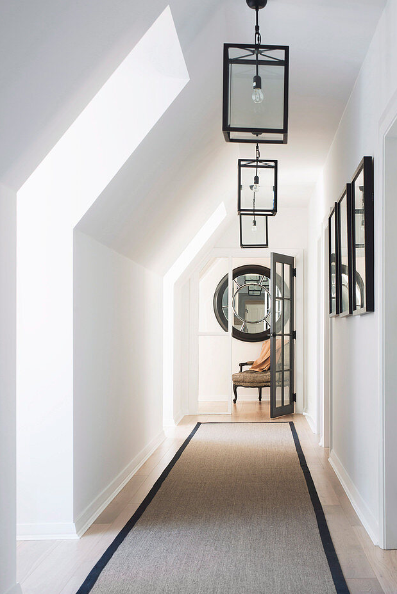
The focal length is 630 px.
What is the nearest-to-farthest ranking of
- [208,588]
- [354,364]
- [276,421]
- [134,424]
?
[208,588], [354,364], [134,424], [276,421]

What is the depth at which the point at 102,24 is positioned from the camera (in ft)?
7.65

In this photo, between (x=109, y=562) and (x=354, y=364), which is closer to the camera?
(x=109, y=562)

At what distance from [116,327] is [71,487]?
1.33 metres

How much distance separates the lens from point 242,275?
31.8ft

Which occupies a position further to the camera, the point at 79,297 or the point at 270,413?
the point at 270,413

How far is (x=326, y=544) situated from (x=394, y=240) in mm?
1533

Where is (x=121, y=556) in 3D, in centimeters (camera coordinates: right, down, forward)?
(-36, 122, 296)

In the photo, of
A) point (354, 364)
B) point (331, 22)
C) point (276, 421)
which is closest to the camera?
point (331, 22)

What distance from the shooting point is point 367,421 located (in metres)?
3.50

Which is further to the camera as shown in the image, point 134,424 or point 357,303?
point 134,424

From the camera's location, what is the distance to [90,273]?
3.66 metres

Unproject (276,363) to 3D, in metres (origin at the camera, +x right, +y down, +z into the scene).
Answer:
(0.91, 0.77, 7.35)

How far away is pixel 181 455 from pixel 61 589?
9.25 ft

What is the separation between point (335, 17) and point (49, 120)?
1.65 m

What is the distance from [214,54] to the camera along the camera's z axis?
139 inches

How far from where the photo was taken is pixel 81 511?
3.38 m

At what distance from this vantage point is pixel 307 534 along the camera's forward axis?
3273 millimetres

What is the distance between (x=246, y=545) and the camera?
3.10 metres

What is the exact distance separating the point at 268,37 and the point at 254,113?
1087mm

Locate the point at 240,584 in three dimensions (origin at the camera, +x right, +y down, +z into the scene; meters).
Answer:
(0.18, 1.20, 2.62)

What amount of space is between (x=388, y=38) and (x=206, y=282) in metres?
6.80

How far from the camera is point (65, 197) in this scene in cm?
331
